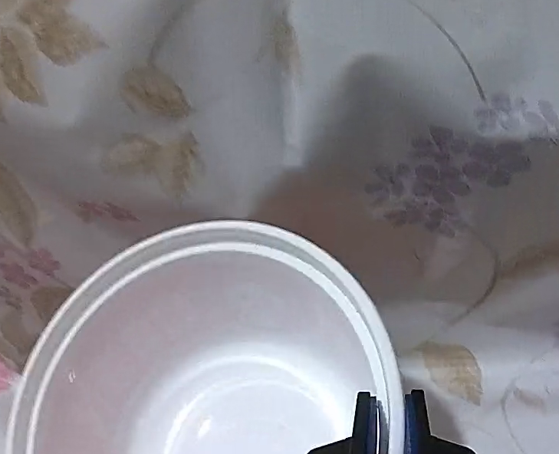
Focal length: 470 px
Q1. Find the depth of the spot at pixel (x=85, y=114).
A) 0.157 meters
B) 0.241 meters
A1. A)

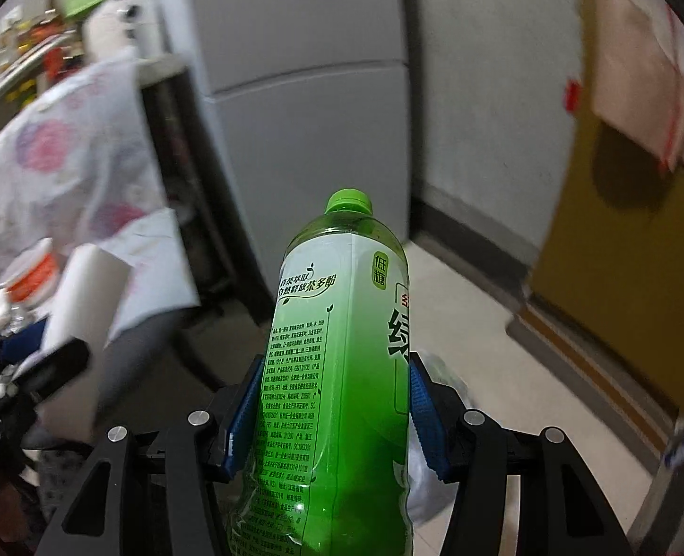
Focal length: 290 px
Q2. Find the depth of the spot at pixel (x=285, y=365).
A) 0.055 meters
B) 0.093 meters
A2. B)

